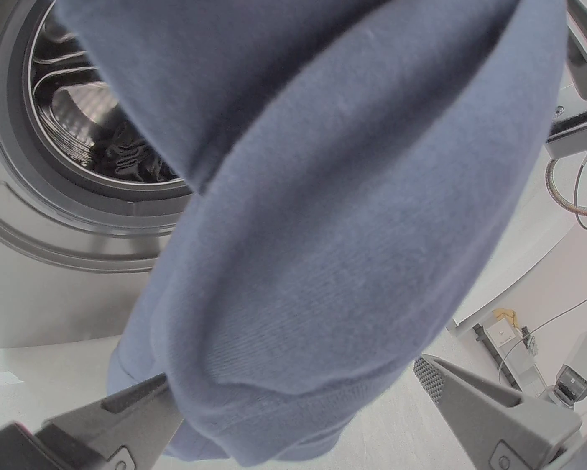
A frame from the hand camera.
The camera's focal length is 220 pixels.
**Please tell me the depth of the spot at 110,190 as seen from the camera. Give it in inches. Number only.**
8.8

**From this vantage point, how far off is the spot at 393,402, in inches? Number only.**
23.5

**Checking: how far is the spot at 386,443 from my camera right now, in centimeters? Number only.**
45.5

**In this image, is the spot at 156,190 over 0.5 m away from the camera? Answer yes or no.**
no

